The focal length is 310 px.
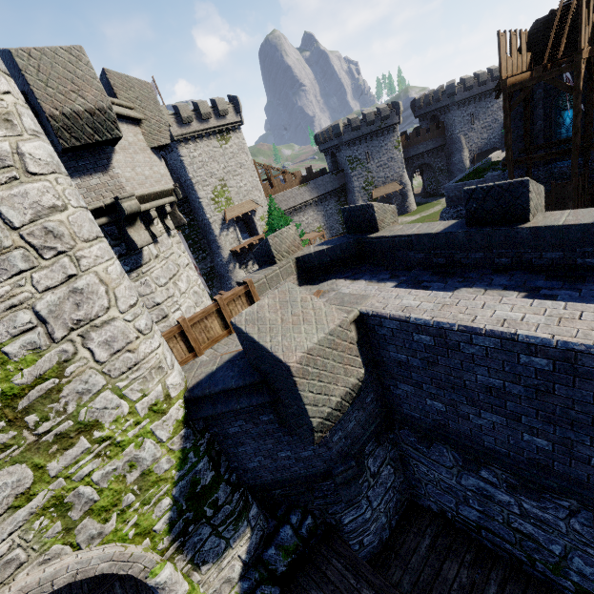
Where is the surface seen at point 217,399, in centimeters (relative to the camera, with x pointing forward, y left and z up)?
(520, 135, -175)

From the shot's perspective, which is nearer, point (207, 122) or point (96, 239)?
point (96, 239)

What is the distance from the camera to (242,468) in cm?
603

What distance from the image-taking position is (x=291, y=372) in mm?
4188

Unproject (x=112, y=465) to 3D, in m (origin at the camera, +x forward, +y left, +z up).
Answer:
(4.46, 2.71, -2.47)

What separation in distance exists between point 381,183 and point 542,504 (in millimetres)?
52162

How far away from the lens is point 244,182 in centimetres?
4129

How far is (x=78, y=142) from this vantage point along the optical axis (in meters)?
6.85

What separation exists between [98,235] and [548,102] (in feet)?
93.2

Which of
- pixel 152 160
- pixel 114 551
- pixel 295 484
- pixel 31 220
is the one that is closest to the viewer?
pixel 31 220

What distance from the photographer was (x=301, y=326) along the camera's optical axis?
15.3ft

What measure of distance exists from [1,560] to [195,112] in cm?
4133

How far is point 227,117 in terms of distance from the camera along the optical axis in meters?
38.3

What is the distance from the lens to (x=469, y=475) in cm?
679

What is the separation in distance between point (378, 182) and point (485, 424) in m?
52.1

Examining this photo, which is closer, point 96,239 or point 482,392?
point 96,239

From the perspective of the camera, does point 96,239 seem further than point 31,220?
Yes

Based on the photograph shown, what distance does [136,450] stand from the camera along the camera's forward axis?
467 cm

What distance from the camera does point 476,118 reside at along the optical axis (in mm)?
51519

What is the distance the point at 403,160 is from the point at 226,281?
118 ft

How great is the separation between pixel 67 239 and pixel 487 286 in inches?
315

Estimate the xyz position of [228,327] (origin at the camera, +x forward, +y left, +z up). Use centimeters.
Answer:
(911, 206, -91)

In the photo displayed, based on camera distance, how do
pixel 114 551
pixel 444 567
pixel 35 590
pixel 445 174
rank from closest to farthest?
pixel 35 590 → pixel 114 551 → pixel 444 567 → pixel 445 174
